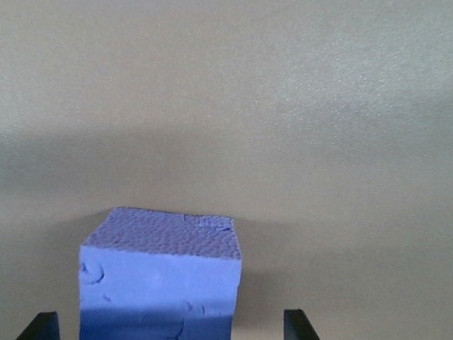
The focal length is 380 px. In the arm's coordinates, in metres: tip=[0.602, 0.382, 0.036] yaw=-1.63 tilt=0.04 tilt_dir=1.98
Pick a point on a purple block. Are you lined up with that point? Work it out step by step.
Purple block: pixel (159, 317)
Spot straight below the gripper: (173, 315)
Offset right in the picture ≈ -0.002 m
Offset up in the picture ≈ 0.013 m
Picture right, in the arm's axes = (cos(yaw), sin(yaw)) = (cos(-1.63), sin(-1.63)) = (-0.059, -0.998)
Picture up, in the arm's axes = (-sin(yaw), cos(yaw)) = (0.998, -0.059)
Move = offset right * picture right + offset up * picture up = -0.002 * (-0.059, -0.998) + 0.013 * (0.998, -0.059) = (0.013, 0.001) m
Target = tip + move = (0.602, 0.382) + (0.013, 0.001) = (0.615, 0.383) m
Distance to move = sqrt(0.013^2 + 0.001^2) = 0.013 m
Lined up (within 0.02 m)? 0.013 < 0.02, so yes
